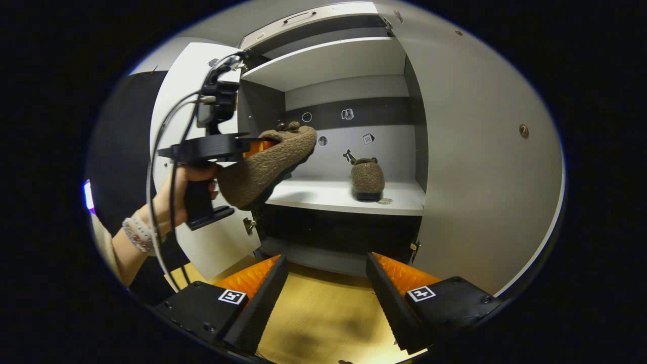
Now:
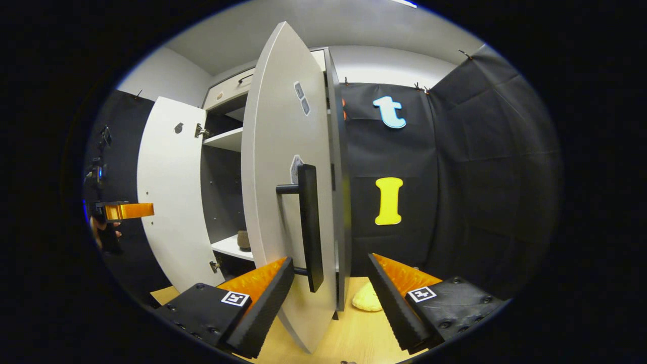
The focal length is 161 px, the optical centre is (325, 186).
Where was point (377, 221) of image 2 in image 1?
hidden
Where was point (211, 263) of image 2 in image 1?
[245, 220]
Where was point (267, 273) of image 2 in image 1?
on the gripper
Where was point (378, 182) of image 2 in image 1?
hidden
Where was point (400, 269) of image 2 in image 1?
on the gripper
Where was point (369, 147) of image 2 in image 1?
hidden
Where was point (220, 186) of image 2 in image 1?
[262, 125]
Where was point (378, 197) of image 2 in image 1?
hidden
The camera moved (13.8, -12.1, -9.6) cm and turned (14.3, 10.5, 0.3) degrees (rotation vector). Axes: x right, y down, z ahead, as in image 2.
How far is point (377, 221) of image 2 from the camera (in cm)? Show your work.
In image 1: hidden, so can't triangulate
Depth by eye ≈ 90.2 cm
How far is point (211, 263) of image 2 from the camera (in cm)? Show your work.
In image 1: (245, 220)
Lens distortion: too large to triangulate
Depth by eye ≈ 44.5 cm
